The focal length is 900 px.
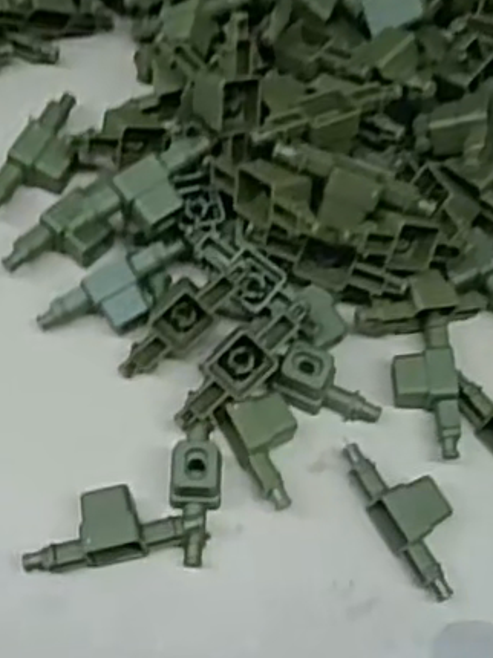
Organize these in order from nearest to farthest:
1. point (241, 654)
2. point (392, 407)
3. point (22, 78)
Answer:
1. point (241, 654)
2. point (392, 407)
3. point (22, 78)

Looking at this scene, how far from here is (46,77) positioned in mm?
438

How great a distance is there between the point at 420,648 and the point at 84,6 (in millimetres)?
321

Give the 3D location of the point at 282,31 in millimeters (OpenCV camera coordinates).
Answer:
(16, -128, 402)

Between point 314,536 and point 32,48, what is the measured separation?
26.3cm

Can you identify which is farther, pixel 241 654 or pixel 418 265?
pixel 418 265

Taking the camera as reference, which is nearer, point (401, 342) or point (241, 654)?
point (241, 654)

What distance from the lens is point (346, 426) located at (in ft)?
1.23

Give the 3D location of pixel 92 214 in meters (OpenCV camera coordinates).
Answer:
(-0.062, -0.045, 0.368)

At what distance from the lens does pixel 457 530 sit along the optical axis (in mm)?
356

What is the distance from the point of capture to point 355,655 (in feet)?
1.10

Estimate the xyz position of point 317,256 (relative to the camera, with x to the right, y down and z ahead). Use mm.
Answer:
(30, -30, 379)

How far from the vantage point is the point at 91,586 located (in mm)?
335

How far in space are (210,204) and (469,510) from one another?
0.17 metres

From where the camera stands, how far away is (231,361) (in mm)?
358

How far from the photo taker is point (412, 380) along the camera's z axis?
372mm

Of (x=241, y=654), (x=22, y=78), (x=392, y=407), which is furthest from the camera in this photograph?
(x=22, y=78)

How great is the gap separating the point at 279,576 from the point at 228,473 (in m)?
0.05

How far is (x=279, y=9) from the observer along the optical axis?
0.40 metres

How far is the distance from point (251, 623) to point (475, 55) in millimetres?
252

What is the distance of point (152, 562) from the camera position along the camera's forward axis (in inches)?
13.37

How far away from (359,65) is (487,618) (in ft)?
0.77
